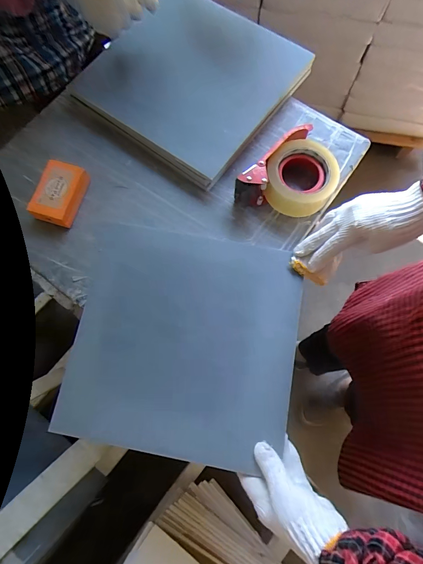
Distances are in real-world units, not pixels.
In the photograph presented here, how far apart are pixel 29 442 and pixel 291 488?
623mm

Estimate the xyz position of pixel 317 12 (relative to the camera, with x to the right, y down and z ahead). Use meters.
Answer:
(0.285, -0.723, 0.860)

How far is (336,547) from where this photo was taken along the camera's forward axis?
30.0cm

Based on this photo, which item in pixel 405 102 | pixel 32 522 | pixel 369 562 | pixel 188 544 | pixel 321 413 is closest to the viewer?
pixel 369 562

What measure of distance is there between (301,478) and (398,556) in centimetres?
15.3

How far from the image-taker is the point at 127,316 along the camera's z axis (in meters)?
0.458

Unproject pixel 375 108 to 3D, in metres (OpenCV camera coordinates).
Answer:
(0.559, -0.594, 1.095)

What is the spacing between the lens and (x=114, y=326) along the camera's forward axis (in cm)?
45.0

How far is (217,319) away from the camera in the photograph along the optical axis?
464 mm

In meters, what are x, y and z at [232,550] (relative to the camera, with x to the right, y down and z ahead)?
(0.041, 0.528, 0.631)

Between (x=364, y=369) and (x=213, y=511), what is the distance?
44.6cm

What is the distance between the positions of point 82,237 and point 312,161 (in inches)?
14.88

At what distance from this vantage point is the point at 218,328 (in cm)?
46.0

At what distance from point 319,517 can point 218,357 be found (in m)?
0.207

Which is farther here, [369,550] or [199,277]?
[199,277]

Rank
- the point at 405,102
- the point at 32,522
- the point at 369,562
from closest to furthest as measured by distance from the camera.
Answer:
1. the point at 369,562
2. the point at 32,522
3. the point at 405,102

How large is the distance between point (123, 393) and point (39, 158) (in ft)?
1.378

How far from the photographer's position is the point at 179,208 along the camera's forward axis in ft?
1.673

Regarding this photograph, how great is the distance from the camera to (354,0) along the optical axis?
0.841 metres

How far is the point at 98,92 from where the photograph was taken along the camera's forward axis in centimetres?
52.4

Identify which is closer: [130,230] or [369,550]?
[369,550]

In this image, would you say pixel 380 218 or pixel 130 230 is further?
pixel 130 230

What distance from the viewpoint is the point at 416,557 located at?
0.850 feet
